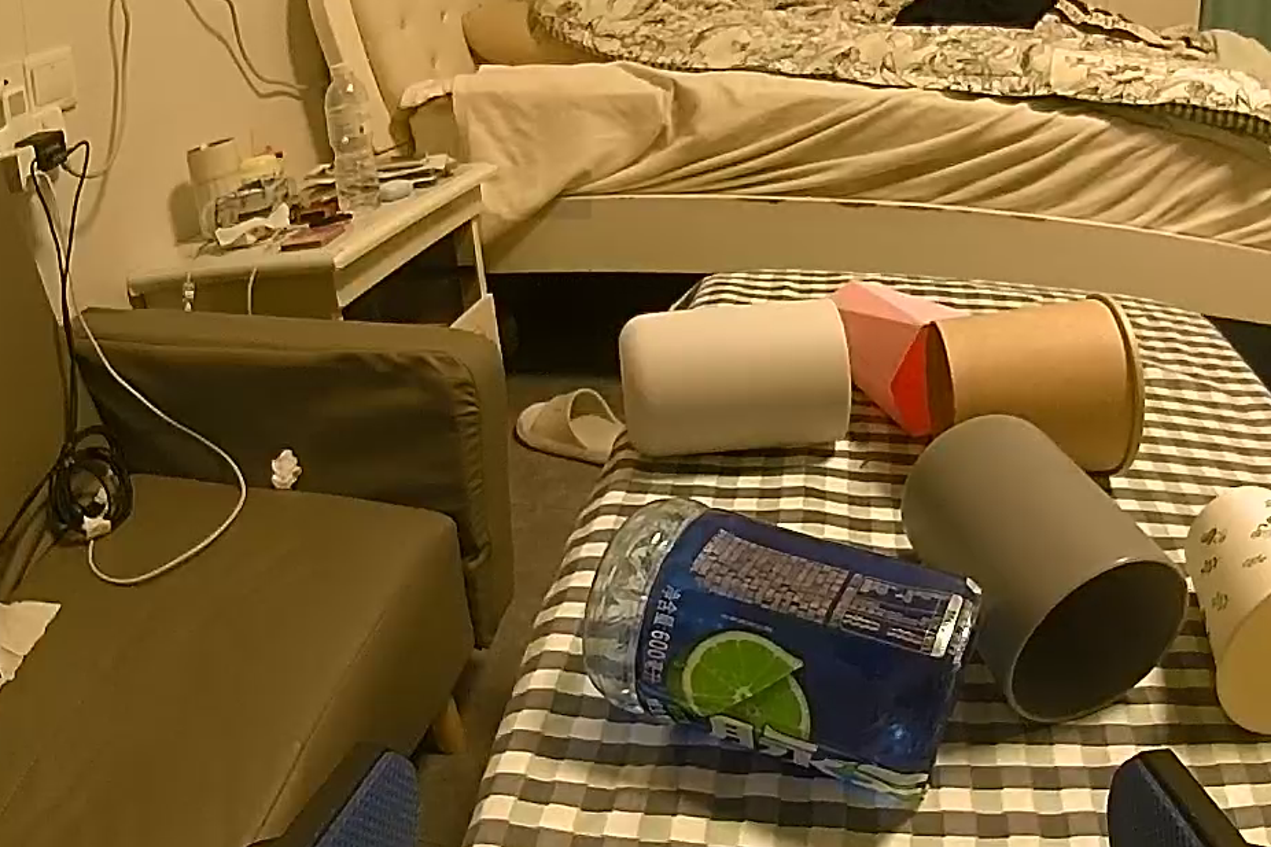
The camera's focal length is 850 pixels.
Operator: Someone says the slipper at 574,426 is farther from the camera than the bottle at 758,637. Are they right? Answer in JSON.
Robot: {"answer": "yes"}
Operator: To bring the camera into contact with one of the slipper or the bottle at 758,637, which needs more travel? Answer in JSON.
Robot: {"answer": "the slipper"}
